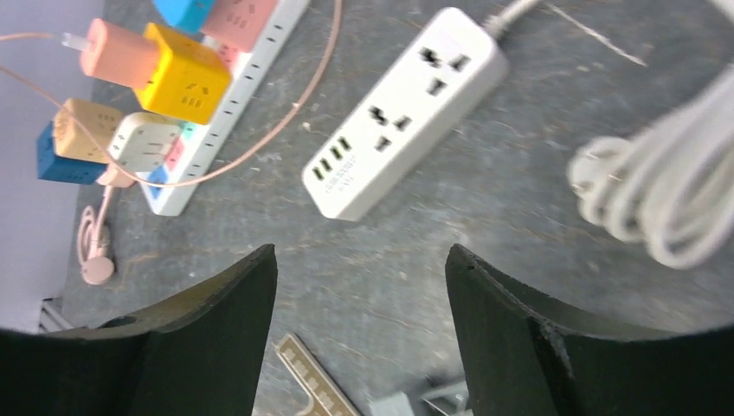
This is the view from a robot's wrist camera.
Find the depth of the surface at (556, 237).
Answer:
Roughly 21.4 cm from the viewpoint.
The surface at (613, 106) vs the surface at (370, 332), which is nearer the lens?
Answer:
Going with the surface at (613, 106).
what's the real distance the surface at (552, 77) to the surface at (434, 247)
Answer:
Close to 12.7 cm.
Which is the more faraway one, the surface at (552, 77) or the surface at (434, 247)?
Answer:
The surface at (434, 247), I'd say.
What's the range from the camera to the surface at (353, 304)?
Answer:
Roughly 29.0 cm.
